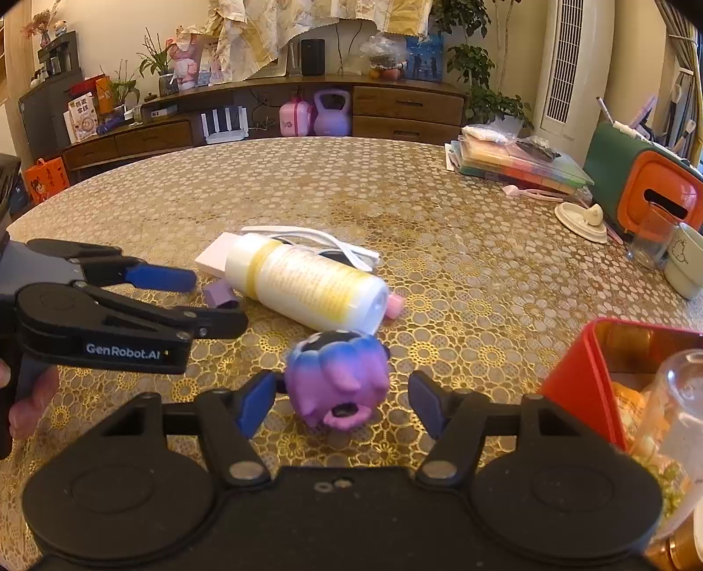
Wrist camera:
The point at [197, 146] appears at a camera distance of 4.9 feet.
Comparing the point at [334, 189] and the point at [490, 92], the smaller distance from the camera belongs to the point at [334, 189].
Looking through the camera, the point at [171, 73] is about 4.4 feet away.
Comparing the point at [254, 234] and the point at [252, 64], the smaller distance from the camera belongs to the point at [254, 234].
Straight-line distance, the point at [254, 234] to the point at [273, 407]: 0.4 feet.
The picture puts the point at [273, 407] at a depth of 0.6 feet.
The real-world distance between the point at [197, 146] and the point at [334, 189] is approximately 5.0 feet.
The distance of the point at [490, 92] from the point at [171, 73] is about 5.6 feet.
